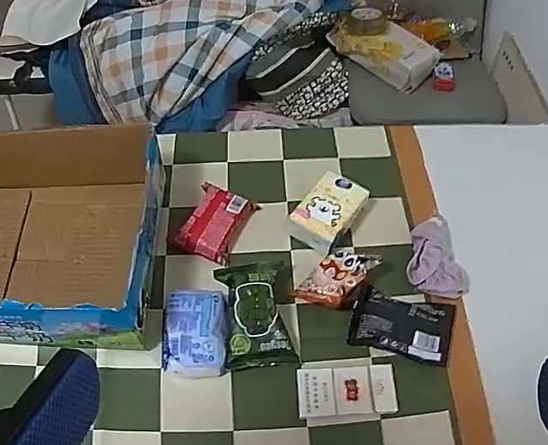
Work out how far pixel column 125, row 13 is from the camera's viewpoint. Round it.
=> 123 centimetres
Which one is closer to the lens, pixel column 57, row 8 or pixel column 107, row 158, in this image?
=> Pixel column 107, row 158
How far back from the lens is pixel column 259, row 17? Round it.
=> 122 centimetres
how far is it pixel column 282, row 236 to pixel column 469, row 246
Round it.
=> 25 centimetres
